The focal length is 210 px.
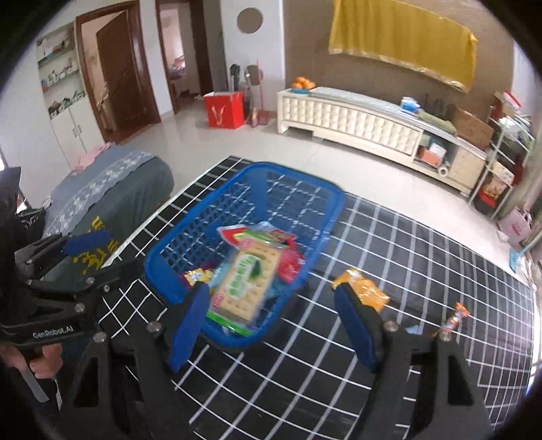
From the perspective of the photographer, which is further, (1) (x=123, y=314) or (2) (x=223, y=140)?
(2) (x=223, y=140)

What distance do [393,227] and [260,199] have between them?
0.953 feet

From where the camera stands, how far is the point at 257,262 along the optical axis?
259mm

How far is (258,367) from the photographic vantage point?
24.4 cm

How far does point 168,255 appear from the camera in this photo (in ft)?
0.815

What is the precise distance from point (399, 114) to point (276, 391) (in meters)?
1.539

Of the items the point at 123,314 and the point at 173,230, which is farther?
the point at 123,314

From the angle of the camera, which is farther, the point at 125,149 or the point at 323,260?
the point at 125,149

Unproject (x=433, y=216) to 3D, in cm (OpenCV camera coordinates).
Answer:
(98.9, -8.5, 98.8)

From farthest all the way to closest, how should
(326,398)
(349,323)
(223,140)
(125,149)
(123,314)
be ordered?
(223,140), (125,149), (123,314), (326,398), (349,323)

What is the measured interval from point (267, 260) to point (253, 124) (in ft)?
6.013

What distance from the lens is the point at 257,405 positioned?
20.5 cm

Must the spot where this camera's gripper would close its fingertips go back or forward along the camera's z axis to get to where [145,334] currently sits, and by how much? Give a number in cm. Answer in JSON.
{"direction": "back", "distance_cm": 6.6}

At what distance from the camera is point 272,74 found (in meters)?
1.558

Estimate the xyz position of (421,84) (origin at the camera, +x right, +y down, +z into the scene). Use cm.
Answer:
(114.3, -112.0, 97.0)

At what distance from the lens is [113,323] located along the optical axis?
270 millimetres

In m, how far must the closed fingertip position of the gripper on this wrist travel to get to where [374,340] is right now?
0.075

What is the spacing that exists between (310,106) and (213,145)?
84.4 cm

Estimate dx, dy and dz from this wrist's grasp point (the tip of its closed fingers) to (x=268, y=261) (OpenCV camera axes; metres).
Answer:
(-0.006, 0.003, 0.131)

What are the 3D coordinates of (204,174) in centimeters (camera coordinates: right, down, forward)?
(-18.8, -15.6, 54.3)

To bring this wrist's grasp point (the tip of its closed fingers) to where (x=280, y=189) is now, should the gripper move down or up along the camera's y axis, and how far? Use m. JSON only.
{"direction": "up", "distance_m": 0.126}

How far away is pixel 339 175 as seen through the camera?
4.036 feet

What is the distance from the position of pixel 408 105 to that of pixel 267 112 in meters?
1.338

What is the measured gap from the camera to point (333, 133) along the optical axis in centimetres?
141.5

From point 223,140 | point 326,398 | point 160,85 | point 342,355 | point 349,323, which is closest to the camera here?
point 349,323

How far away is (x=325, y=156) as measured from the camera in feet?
4.525

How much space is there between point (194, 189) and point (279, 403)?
1.635 feet
